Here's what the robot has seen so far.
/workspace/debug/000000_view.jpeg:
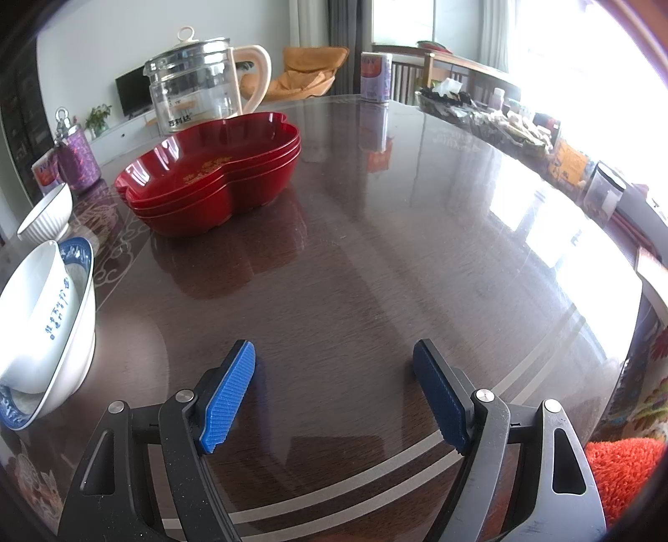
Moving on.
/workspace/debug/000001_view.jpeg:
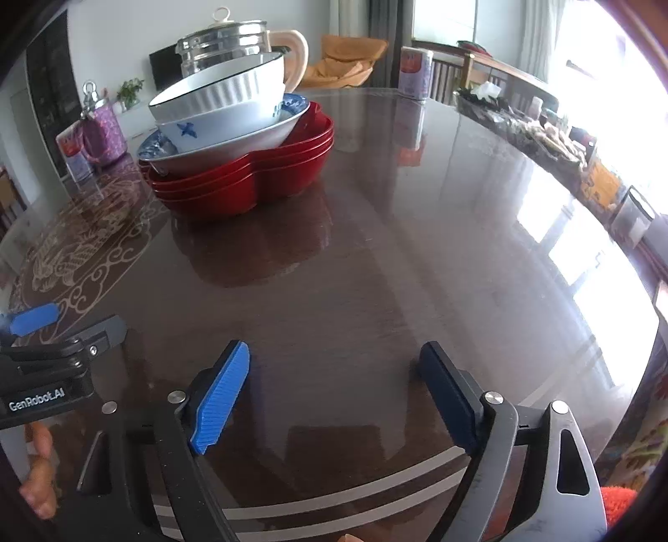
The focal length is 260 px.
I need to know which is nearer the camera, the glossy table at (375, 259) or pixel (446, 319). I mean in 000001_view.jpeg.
Pixel (446, 319)
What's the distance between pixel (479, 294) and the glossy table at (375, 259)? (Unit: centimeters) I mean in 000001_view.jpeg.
7.1cm
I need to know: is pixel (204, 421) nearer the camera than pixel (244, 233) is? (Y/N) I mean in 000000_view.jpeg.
Y
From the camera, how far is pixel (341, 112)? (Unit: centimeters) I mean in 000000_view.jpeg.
41.0cm
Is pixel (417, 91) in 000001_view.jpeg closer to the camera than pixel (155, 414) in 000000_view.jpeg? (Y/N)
N
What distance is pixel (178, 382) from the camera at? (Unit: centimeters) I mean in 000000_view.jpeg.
11.2cm
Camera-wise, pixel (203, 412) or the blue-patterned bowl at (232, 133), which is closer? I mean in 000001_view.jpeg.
Pixel (203, 412)
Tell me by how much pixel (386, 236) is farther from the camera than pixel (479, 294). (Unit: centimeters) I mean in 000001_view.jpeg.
3.1cm
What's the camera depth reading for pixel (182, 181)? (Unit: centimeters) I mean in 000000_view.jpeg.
22.1cm
